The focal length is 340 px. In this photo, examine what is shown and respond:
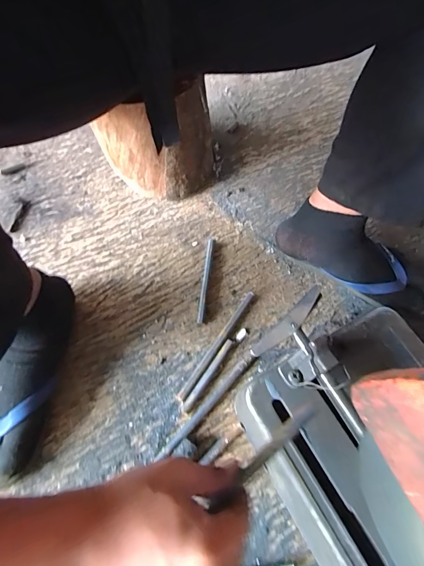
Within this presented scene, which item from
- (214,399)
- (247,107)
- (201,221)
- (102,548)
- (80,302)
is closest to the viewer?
(102,548)

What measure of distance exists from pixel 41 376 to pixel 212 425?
0.749 feet

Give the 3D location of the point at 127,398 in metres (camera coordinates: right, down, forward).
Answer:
(-0.116, 0.157, 0.466)

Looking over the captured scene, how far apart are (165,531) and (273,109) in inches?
30.82

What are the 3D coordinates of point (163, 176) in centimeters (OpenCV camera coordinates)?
(-8.0, -17.8, 56.9)

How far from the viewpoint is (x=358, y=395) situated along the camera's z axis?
0.215 m

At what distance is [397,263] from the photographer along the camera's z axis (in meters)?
0.529

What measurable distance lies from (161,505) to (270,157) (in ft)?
2.096

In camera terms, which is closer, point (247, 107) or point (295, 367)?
point (295, 367)

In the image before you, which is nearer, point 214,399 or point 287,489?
point 287,489

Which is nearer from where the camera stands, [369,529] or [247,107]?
[369,529]

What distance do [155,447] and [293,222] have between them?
372mm

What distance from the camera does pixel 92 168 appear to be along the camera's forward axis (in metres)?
0.649

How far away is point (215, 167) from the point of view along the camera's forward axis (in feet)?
2.177

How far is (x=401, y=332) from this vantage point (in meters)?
0.467

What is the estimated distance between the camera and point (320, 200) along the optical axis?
0.478m

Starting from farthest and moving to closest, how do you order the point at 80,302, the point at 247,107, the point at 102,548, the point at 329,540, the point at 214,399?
the point at 247,107, the point at 80,302, the point at 214,399, the point at 329,540, the point at 102,548

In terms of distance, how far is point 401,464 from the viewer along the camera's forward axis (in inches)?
7.61

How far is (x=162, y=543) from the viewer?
0.630 ft

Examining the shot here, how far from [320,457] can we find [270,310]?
0.717ft

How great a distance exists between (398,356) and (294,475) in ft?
0.681

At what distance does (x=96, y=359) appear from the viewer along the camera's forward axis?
0.483 m

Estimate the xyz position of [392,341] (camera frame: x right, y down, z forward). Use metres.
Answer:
(0.244, 0.079, 0.462)
